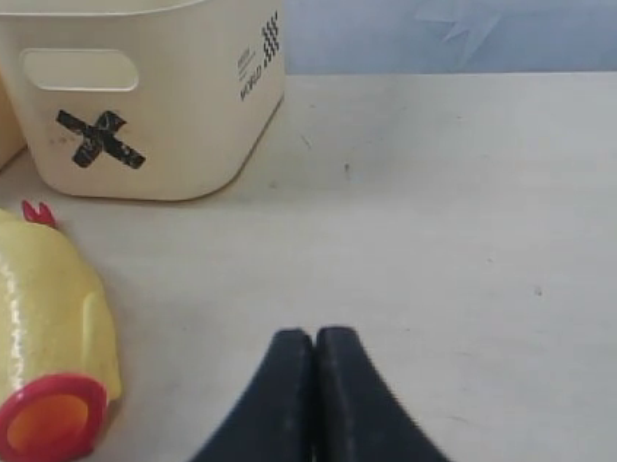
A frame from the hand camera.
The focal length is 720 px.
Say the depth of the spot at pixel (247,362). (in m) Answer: 0.385 m
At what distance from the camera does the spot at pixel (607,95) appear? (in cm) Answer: 60.4 cm
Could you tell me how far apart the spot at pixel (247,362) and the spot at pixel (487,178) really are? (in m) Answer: 0.231 m
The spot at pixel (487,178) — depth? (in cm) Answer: 51.3 cm
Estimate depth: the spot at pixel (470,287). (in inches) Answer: 16.5 in
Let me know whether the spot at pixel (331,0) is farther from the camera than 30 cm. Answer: yes
